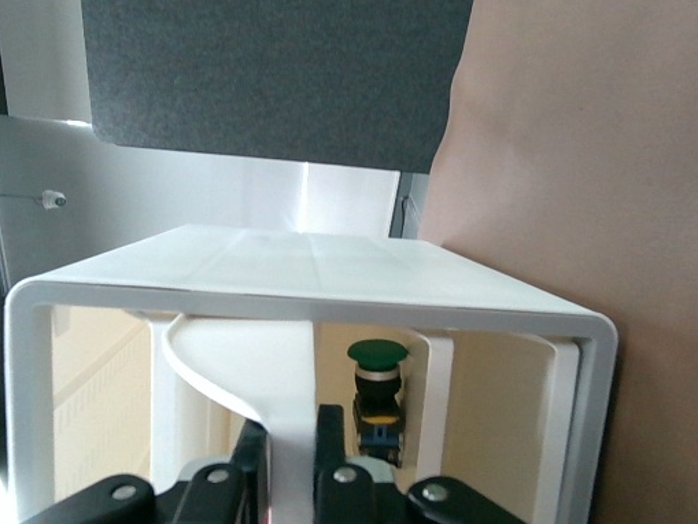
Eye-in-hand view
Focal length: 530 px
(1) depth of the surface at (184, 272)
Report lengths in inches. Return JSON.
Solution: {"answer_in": 11.1}
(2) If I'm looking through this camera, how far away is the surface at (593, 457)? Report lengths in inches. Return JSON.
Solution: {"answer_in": 10.8}
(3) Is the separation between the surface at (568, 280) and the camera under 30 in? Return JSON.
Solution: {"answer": true}
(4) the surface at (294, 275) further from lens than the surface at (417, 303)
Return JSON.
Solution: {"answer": true}
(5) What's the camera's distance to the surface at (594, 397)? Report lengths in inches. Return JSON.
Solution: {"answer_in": 10.6}
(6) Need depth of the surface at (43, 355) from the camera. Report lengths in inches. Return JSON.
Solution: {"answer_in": 9.9}
